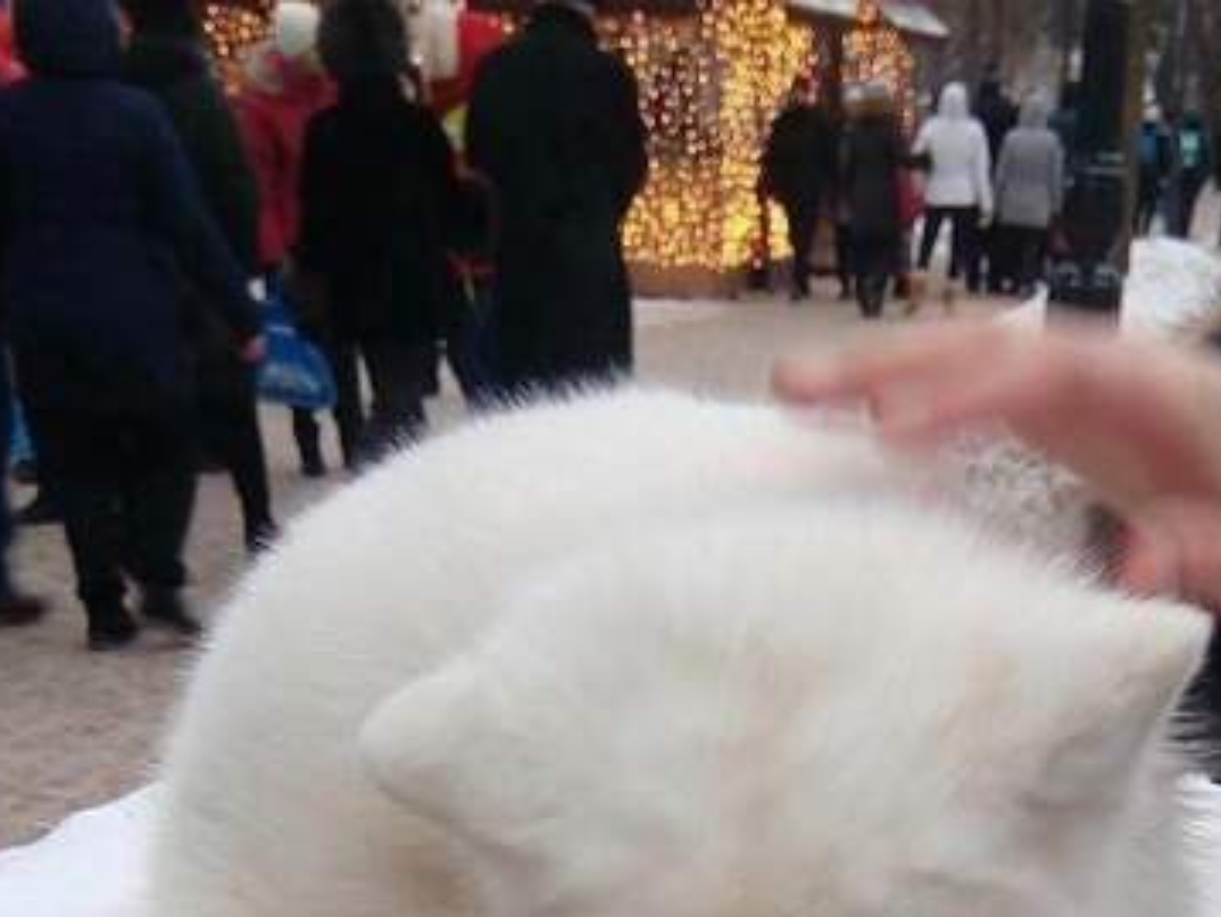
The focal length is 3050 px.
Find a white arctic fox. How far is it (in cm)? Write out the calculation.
Position in the image: (659, 833)
Edge pixels: (158, 884), (1181, 761)
Size in the image = √((1181 - 158)² + (884 - 761)²) = 1030 px
Real size ≈ 35.9 cm
Distance = focal length · real size / size in the image = 3050 · 35.9 / 1030 = 106.3 cm
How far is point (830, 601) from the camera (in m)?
1.05
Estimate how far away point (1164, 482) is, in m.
1.08
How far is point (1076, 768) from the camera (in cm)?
104.3
